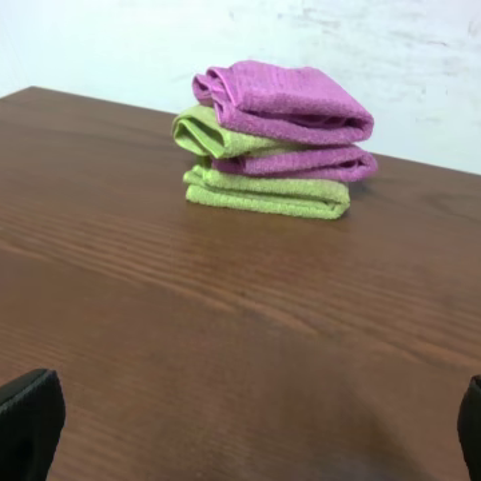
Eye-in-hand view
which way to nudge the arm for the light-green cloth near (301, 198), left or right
Relative to the end effector, the light-green cloth near (301, 198) falls on the right.

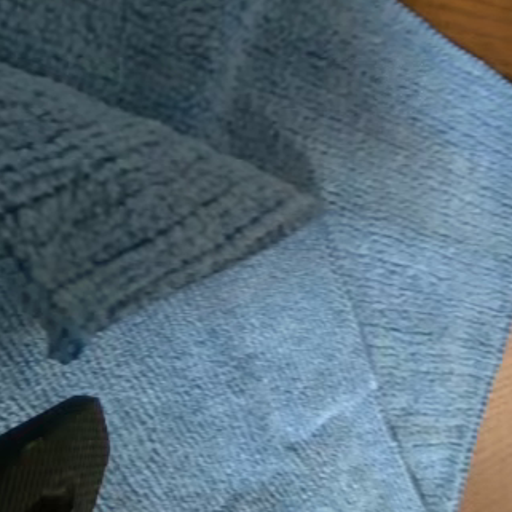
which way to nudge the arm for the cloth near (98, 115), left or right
Relative to the end effector, the cloth near (98, 115) falls on the left.

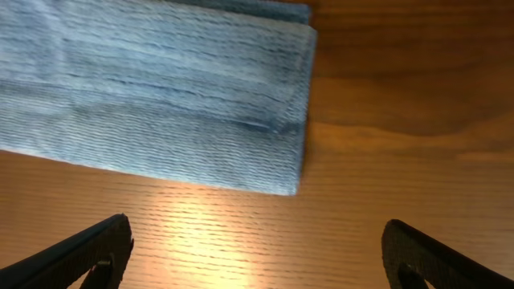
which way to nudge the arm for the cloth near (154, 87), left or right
Relative to the end effector, the cloth near (154, 87) falls on the left.

